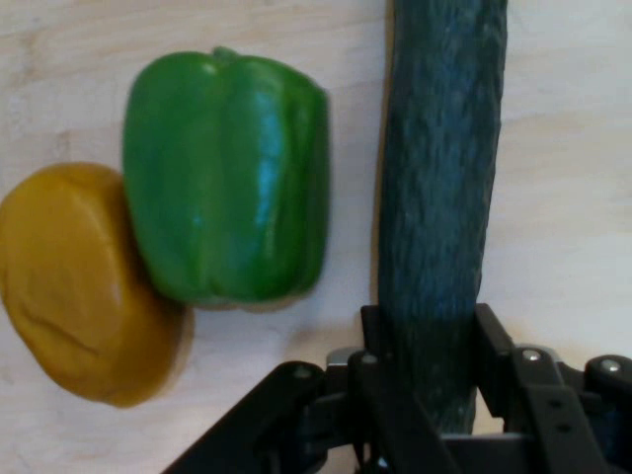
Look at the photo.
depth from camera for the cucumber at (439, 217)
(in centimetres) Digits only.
16.9

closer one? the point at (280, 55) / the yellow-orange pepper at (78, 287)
yellow-orange pepper at (78, 287)

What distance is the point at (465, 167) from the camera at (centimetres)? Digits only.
16.9

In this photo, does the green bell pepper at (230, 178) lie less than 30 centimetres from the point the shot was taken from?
Yes

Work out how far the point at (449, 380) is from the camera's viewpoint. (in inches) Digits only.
6.6

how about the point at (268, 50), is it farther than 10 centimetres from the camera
Yes

